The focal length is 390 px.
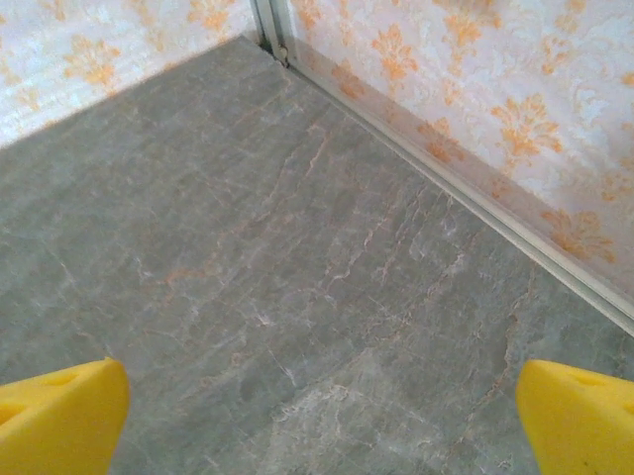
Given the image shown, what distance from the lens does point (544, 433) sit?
84 mm

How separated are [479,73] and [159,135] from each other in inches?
11.56

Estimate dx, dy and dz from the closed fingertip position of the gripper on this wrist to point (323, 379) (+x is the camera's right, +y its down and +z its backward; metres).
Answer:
(0.001, 0.052, -0.138)

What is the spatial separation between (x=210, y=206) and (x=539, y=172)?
0.259m

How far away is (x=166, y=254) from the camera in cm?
29.7

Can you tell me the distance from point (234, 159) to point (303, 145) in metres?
0.064

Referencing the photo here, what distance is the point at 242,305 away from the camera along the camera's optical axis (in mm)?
266

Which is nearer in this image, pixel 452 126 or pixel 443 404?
pixel 443 404

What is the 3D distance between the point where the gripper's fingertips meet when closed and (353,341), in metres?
0.154

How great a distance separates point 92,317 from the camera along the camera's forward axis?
274 mm

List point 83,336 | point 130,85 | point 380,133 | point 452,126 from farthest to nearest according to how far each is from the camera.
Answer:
point 130,85
point 380,133
point 452,126
point 83,336

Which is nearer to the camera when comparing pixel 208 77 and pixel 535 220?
pixel 535 220

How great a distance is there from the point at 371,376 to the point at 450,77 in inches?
9.36

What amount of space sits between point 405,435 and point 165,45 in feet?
1.490

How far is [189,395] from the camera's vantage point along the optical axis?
235mm

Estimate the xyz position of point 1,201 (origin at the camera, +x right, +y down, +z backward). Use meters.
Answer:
(-0.294, -0.030, -0.353)

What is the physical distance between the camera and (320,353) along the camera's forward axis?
9.48 inches

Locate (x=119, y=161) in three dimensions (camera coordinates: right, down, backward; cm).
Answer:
(-19.2, -6.9, -36.6)

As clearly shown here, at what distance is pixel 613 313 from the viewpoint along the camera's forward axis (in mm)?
237

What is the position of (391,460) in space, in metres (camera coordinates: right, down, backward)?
(0.038, 0.120, -0.204)

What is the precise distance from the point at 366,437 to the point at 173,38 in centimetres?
44.7

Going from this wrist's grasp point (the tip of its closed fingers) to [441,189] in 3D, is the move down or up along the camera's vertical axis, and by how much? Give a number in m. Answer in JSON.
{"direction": "up", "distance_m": 0.070}

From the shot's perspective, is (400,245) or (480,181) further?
(480,181)

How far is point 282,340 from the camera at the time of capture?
0.814ft

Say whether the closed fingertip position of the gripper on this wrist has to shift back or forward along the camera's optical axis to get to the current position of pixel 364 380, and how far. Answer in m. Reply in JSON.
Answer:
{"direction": "forward", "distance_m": 0.136}

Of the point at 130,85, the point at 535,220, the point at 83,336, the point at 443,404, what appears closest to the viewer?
the point at 443,404

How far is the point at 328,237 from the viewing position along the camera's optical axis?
11.35 inches
